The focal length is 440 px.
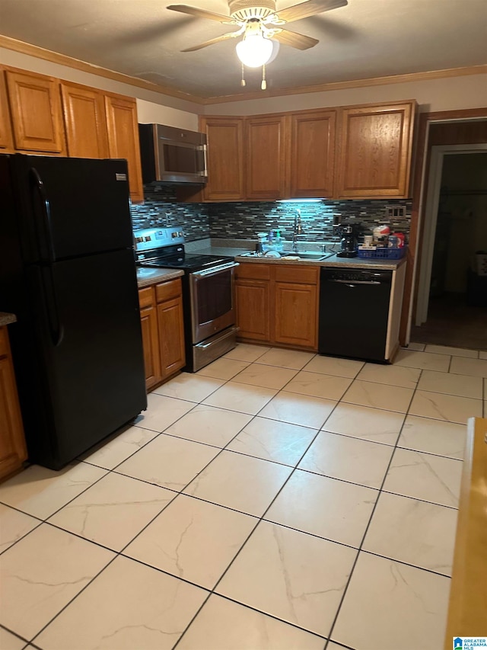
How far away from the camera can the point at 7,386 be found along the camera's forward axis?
223cm

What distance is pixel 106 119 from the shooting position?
2971mm

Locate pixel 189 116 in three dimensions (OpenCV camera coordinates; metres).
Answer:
(-0.47, -1.83, 3.89)

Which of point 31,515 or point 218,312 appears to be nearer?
point 31,515

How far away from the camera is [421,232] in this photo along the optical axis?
173 inches

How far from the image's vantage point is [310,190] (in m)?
3.97

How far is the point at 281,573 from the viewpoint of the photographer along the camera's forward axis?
5.71 ft

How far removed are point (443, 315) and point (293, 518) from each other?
416 cm

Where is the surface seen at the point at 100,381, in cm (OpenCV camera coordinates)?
(-82, 32, 253)

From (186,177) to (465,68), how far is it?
2.37 m

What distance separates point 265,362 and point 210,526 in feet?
6.76

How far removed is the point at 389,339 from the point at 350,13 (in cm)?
233

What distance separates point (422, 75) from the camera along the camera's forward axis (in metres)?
3.57

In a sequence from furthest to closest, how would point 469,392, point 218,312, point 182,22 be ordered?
point 218,312 > point 469,392 > point 182,22

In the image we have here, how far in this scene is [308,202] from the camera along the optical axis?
4328 millimetres

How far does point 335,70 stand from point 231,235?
6.13 feet

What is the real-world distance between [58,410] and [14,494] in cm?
45

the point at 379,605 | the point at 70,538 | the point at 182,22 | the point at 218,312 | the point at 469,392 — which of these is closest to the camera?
the point at 379,605

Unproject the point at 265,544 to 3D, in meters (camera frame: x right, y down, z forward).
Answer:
(0.09, 0.94, 1.88)

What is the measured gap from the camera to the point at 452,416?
9.55 feet

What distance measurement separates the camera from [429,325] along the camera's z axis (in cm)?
496

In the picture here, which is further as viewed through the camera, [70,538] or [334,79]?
[334,79]

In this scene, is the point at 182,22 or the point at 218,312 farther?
the point at 218,312
